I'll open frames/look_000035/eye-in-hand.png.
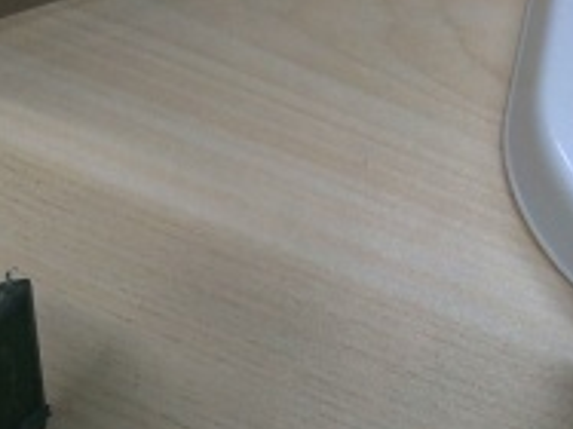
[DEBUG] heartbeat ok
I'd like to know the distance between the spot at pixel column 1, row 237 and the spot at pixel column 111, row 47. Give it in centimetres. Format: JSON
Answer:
{"answer_cm": 4.7}
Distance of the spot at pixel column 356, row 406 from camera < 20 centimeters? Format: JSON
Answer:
{"answer": true}
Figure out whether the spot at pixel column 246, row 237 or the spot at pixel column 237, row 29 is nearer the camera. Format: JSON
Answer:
{"answer": "spot at pixel column 246, row 237"}
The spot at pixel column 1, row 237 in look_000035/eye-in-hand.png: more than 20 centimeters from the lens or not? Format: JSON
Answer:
{"answer": false}
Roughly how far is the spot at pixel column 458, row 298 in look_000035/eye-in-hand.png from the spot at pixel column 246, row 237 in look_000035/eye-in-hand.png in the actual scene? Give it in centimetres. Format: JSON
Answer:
{"answer_cm": 3.7}
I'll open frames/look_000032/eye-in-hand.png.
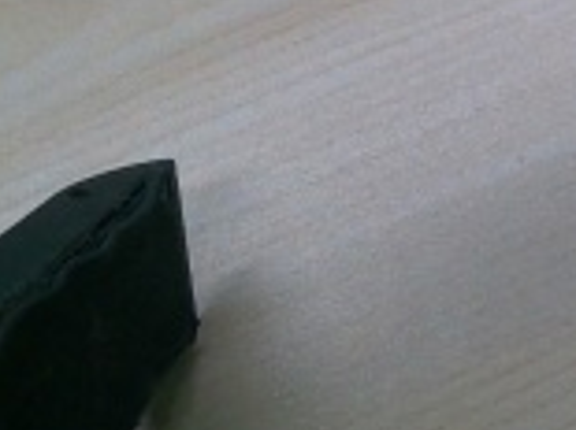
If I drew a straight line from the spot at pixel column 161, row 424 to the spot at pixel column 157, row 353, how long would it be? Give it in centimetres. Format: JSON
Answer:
{"answer_cm": 2.0}
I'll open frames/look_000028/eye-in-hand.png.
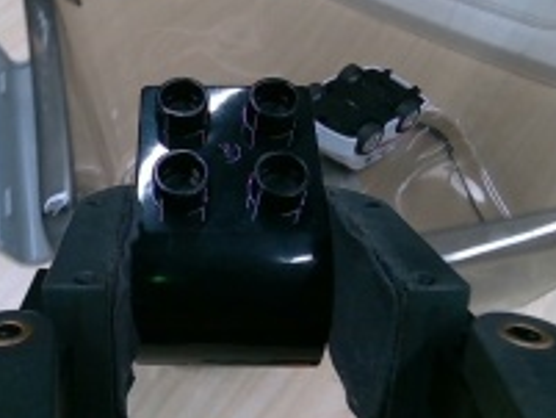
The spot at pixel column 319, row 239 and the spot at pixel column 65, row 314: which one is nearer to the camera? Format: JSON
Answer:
{"answer": "spot at pixel column 65, row 314"}
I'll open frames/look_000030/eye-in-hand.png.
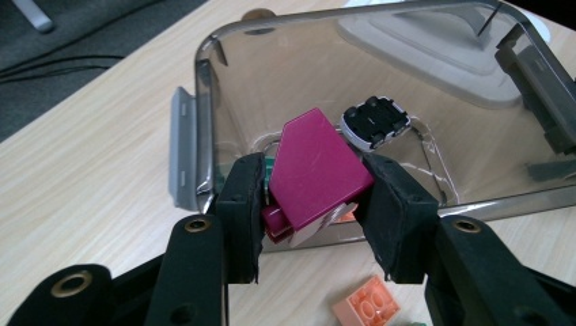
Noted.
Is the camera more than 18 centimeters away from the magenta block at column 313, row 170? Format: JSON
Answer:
{"answer": false}
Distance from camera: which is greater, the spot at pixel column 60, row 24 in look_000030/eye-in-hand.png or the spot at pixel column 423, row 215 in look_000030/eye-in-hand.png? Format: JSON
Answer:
{"answer": "spot at pixel column 60, row 24 in look_000030/eye-in-hand.png"}
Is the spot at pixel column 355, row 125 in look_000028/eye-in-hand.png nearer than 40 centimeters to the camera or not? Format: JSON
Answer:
{"answer": true}
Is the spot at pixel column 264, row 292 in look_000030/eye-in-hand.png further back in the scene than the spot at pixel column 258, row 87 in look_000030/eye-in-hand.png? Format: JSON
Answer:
{"answer": false}
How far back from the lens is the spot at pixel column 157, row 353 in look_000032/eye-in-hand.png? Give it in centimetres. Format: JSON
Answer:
{"answer_cm": 8.8}
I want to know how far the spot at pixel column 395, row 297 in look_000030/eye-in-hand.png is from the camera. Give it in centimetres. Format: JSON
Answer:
{"answer_cm": 24.9}
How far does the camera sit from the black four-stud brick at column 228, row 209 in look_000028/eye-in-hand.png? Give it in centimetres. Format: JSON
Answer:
{"answer_cm": 10.2}
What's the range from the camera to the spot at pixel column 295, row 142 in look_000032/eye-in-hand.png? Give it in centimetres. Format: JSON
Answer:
{"answer_cm": 11.5}
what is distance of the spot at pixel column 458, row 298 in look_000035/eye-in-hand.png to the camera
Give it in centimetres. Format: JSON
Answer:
{"answer_cm": 10.8}
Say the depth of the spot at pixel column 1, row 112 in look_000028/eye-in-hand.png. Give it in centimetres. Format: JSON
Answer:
{"answer_cm": 19.8}
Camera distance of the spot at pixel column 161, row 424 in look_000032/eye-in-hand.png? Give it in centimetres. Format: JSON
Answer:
{"answer_cm": 10.4}
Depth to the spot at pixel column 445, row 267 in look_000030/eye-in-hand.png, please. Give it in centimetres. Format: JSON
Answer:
{"answer_cm": 6.4}
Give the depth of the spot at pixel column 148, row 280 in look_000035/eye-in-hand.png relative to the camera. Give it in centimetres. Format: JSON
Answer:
{"answer_cm": 11.0}
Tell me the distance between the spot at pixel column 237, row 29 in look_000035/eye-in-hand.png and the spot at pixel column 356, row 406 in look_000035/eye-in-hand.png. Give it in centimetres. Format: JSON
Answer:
{"answer_cm": 8.2}
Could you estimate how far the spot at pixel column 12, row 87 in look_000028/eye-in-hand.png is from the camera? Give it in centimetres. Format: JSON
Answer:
{"answer_cm": 20.9}
